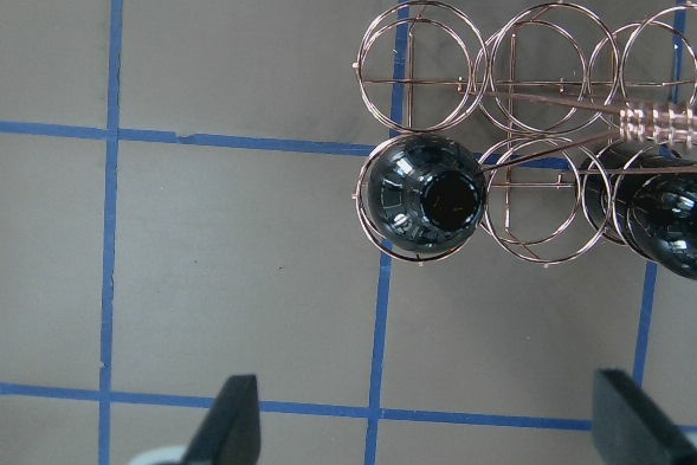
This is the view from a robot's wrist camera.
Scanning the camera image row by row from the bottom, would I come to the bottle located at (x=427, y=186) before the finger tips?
no
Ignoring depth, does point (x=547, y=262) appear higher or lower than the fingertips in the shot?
higher
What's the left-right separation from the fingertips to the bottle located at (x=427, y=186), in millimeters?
7 to the right
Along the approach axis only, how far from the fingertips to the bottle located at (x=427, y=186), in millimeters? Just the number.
72
